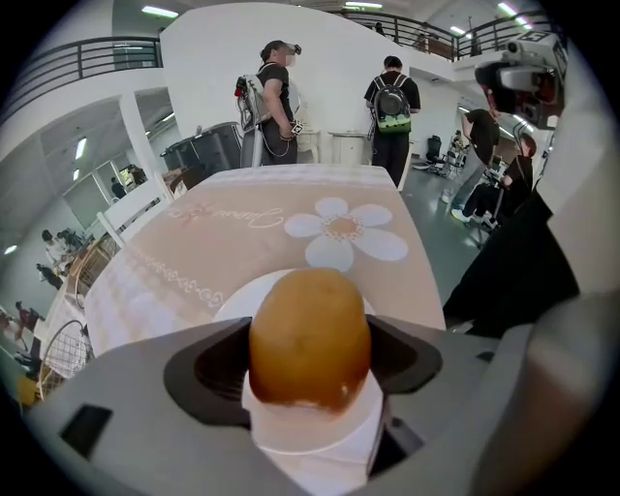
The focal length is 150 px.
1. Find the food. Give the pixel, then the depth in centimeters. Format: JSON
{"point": [311, 339], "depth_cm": 6}
